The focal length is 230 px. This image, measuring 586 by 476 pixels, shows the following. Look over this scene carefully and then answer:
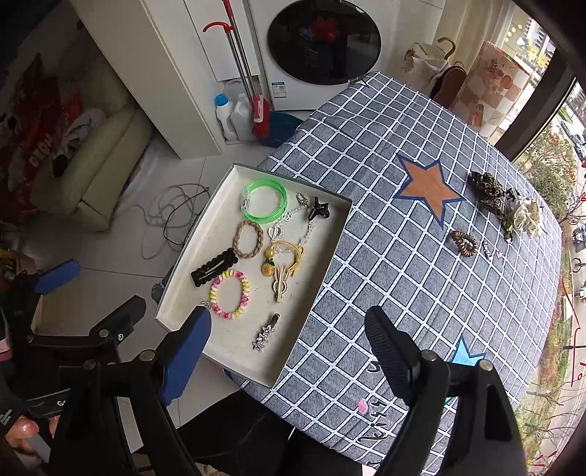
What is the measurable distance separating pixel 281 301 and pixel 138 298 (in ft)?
0.694

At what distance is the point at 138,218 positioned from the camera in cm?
106.6

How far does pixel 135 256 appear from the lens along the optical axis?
1.006 meters

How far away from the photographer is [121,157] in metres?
0.860

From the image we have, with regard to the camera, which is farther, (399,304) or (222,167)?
(222,167)

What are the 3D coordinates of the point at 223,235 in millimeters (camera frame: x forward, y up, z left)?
(359, 24, 103)

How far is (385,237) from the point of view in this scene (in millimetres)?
332

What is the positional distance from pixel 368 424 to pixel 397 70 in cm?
127.2

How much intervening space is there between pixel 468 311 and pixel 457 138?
1.301 ft

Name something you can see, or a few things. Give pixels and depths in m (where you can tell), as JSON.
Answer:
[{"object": "leopard scrunchie", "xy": [487, 189]}, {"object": "green bangle", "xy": [266, 200]}, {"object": "brown coil tie", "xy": [464, 242]}, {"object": "shallow cream tray", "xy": [190, 256], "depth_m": 0.349}, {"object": "star clip", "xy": [264, 333], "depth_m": 0.302}, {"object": "black butterfly clip", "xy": [318, 209], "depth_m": 0.335}]

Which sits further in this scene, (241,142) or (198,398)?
(241,142)

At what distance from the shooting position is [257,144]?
1112 mm

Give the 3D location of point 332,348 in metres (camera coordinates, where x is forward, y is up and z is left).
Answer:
(0.296, -0.141, -0.064)

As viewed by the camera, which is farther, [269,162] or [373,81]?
[373,81]

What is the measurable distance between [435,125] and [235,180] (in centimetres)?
47.9

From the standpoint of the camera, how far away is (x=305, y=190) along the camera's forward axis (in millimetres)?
350

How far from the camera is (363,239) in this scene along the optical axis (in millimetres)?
335

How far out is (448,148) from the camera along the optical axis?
368 mm
